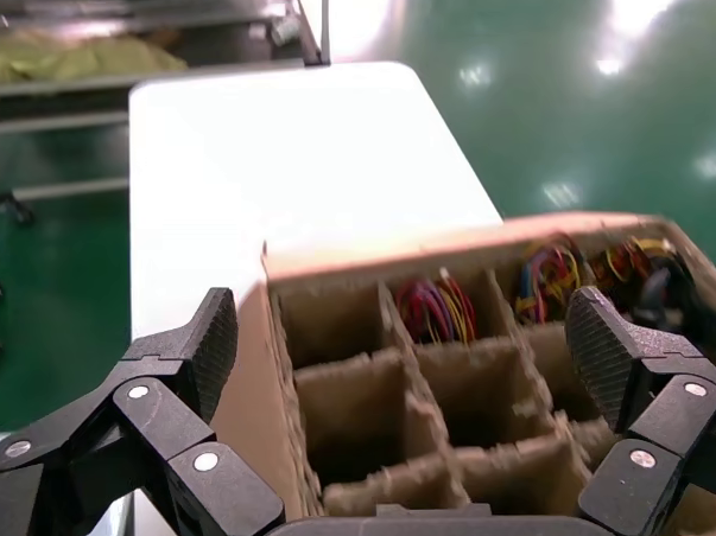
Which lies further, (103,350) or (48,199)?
(48,199)

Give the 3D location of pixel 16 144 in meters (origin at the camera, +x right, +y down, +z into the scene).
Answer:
(-1.185, -0.430, 1.803)

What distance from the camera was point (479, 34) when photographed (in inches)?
97.30

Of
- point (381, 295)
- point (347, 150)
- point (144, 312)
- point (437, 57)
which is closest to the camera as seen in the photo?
point (381, 295)

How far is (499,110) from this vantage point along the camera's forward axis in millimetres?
2127

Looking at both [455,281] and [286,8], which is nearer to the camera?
[455,281]

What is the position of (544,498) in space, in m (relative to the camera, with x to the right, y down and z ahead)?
(0.148, 0.183, 0.404)

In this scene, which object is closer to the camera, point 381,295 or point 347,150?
point 381,295

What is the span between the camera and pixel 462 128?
2.04m

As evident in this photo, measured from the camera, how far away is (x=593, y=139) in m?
2.04

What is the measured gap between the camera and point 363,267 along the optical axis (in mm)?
430

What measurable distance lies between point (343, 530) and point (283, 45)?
1755mm

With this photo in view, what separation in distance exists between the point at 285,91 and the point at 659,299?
2.592 ft

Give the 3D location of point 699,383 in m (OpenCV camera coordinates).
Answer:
(0.068, 0.023, 0.102)

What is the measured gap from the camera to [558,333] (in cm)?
42.8

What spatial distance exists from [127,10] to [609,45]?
2.13m

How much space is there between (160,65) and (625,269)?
138.2 cm

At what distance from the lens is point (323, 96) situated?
39.29 inches

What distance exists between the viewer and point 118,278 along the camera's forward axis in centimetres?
150.3

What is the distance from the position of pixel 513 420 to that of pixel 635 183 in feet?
5.84

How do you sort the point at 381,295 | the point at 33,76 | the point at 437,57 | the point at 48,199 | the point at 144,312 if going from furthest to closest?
1. the point at 437,57
2. the point at 48,199
3. the point at 33,76
4. the point at 144,312
5. the point at 381,295

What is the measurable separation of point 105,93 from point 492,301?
1341mm

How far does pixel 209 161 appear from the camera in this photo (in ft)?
2.85
